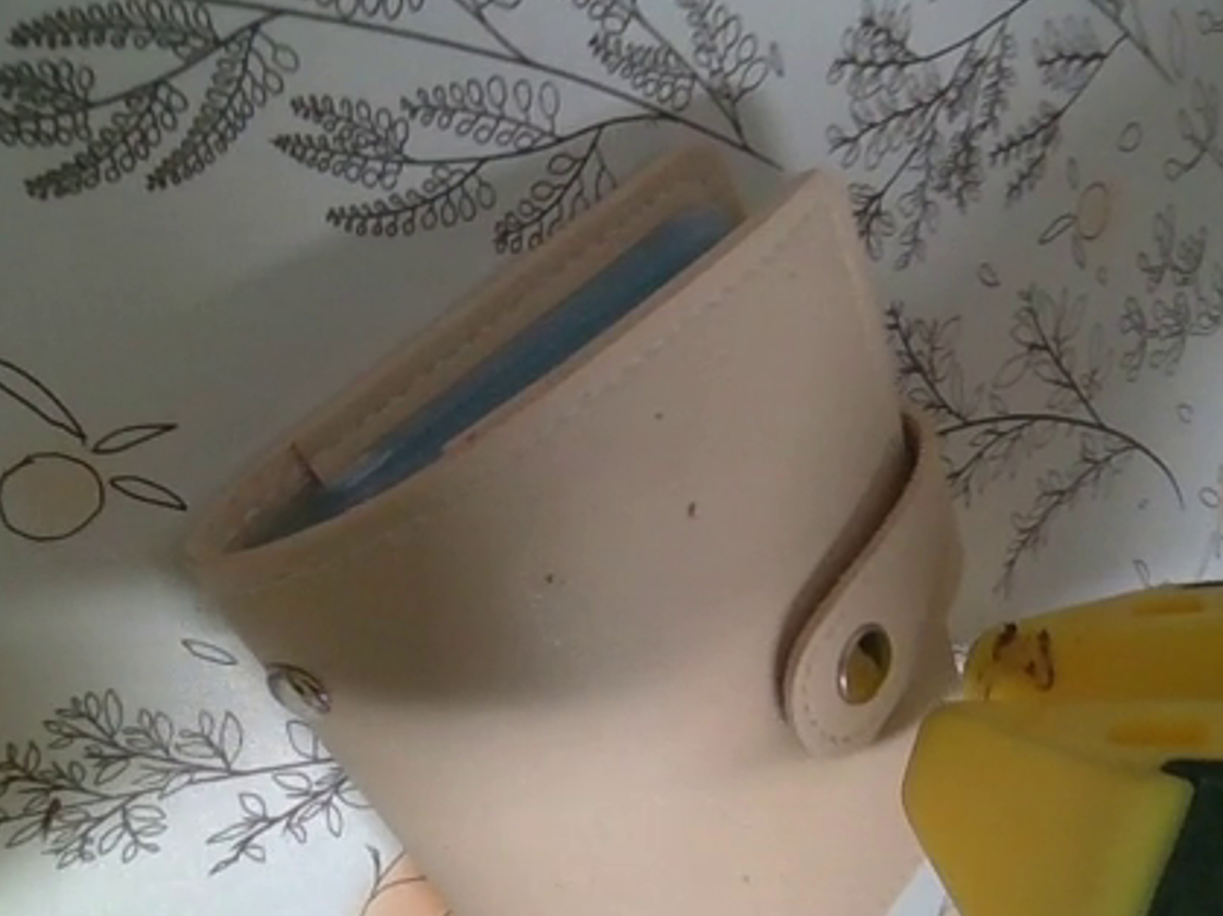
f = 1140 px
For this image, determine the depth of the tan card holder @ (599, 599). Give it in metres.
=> about 0.111 metres
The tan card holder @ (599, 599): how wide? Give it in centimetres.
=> about 7.8 centimetres
